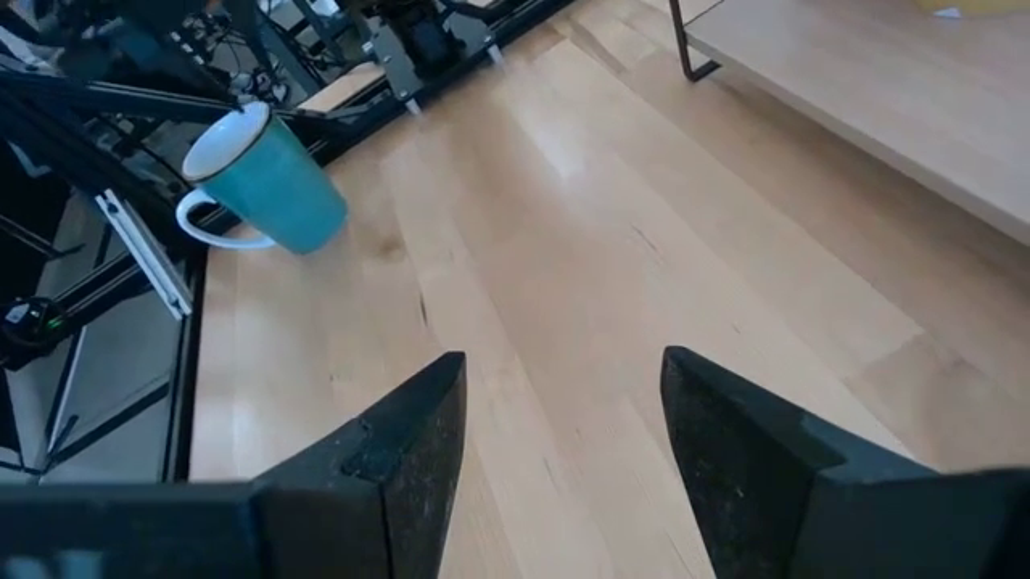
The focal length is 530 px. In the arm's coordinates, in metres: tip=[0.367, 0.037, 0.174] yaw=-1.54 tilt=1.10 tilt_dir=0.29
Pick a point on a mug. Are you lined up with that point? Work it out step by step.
Mug: at (251, 169)
Where the gripper would land if it went straight down: (718, 557)
Error right in the image ≈ -0.287 m
Error up in the image ≈ 0.298 m
Image right, in the arm's axes = (cos(yaw), sin(yaw)) = (cos(-1.54), sin(-1.54)) = (0.031, -1.000)
Image up, in the arm's axes = (-sin(yaw), cos(yaw)) = (1.000, 0.031)
Move = error right × image right + error up × image up = -0.287 × (0.031, -1.000) + 0.298 × (1.000, 0.031) = (0.289, 0.296) m
Target = tip + move = (0.367, 0.037) + (0.289, 0.296) = (0.656, 0.333) m
Length of the move = √(0.289² + 0.296²) = 0.414 m
Lined up (within 0.02 m)? 0.414 ≥ 0.02, so no
